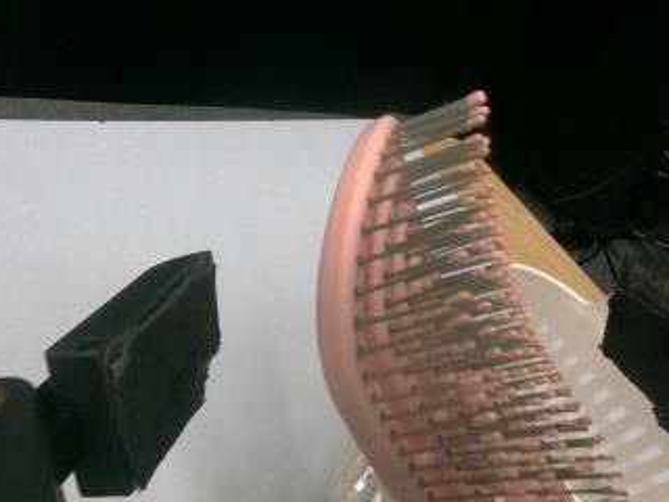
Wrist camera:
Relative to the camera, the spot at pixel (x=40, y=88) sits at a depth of one hundred ten centimetres.
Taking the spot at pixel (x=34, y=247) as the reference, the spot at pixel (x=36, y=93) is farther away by eighty-seven centimetres.
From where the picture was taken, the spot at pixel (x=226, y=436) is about twenty centimetres away.
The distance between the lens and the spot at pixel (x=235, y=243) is twenty-eight centimetres.
